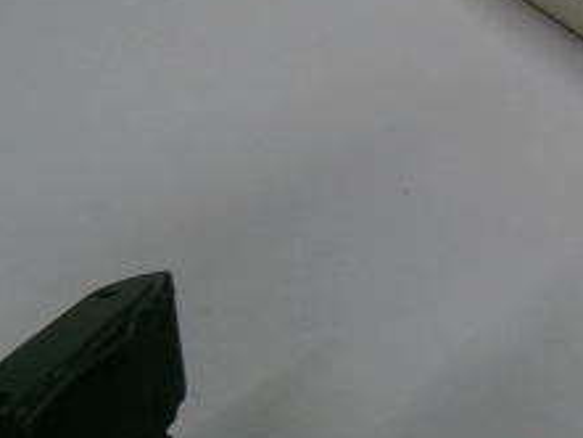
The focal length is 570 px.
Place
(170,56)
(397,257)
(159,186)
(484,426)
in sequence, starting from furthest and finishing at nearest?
(170,56) > (159,186) > (397,257) > (484,426)

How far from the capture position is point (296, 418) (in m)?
0.116

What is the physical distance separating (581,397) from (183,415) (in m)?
0.083

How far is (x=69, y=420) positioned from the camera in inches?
2.59

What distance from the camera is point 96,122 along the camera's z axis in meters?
0.175

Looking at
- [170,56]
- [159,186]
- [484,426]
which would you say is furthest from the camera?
[170,56]

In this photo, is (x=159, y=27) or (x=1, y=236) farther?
(x=159, y=27)

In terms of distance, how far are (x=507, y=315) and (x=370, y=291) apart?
32 mm

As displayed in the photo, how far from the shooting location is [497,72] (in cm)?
17.6

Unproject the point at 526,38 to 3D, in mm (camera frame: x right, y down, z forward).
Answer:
(79, -61, 186)

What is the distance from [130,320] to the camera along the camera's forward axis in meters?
0.079

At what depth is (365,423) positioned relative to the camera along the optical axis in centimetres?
11.3

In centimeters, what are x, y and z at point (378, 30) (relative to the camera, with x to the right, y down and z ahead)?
(3.0, -6.3, 19.3)

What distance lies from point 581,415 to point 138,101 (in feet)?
0.480

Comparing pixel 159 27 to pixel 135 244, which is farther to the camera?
pixel 159 27

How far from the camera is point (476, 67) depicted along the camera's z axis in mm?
179

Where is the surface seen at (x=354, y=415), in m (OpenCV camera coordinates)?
(0.013, 0.040, 0.114)

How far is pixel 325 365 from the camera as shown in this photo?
0.400 ft

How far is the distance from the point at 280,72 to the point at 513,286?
3.87 inches

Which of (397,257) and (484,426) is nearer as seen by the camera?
(484,426)

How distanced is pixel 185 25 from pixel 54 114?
0.053 meters

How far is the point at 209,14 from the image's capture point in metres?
0.204
